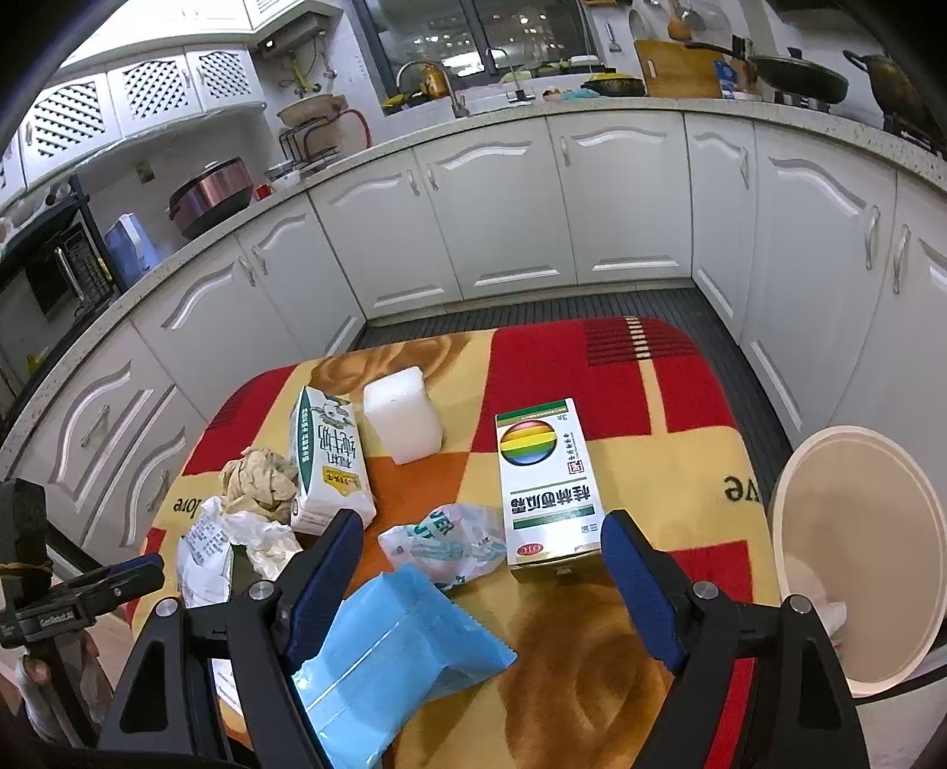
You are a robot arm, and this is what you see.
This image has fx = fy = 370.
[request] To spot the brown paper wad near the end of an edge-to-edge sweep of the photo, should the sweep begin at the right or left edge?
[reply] right
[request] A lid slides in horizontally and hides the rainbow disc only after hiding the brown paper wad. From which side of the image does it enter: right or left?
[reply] left
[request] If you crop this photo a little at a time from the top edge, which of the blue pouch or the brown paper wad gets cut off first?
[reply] the brown paper wad
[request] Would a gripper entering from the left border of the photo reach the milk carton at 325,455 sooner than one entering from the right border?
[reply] yes
